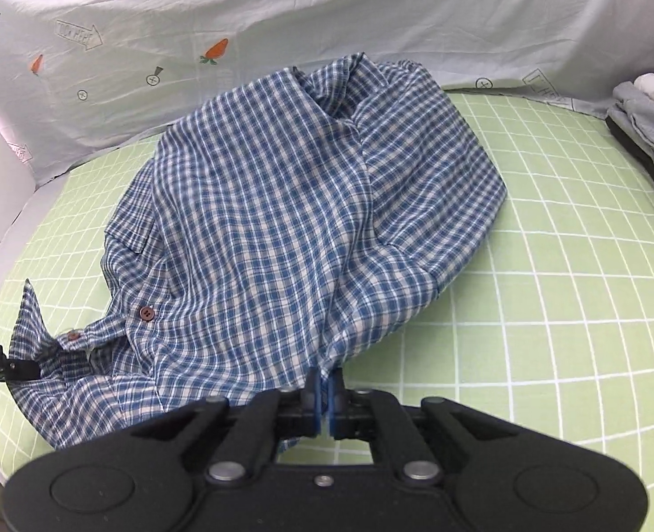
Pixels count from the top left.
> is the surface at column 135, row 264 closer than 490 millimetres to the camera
Yep.
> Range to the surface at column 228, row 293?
203 millimetres.
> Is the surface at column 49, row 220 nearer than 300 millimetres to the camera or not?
Nope.
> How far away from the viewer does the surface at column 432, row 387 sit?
200 millimetres.
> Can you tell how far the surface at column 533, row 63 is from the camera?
382 millimetres.
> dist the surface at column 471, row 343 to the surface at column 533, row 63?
481 millimetres.
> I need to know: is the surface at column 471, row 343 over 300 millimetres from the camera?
Nope.
